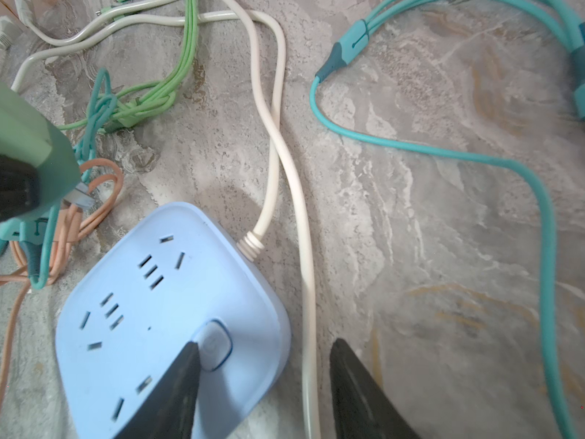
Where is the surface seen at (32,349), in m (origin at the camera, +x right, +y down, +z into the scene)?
(-0.168, 0.079, 0.139)

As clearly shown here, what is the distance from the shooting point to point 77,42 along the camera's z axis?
0.236m

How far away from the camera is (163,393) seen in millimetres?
65

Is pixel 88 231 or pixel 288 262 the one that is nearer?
pixel 288 262

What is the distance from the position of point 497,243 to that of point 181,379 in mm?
139

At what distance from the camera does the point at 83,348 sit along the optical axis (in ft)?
0.338

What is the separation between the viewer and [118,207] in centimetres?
16.2

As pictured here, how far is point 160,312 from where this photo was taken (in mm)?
103

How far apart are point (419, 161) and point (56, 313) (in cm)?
23.9

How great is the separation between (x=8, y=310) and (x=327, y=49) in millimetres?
284

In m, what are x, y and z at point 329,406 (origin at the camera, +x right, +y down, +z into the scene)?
(0.015, 0.077, 0.112)

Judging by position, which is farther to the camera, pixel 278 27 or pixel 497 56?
pixel 278 27

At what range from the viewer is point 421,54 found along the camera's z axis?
0.161m

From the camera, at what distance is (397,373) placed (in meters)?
0.113

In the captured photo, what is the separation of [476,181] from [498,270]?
0.040m

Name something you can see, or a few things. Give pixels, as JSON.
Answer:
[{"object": "white cord", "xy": [307, 304]}]

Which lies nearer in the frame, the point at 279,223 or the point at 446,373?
the point at 446,373

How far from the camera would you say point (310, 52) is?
176 mm
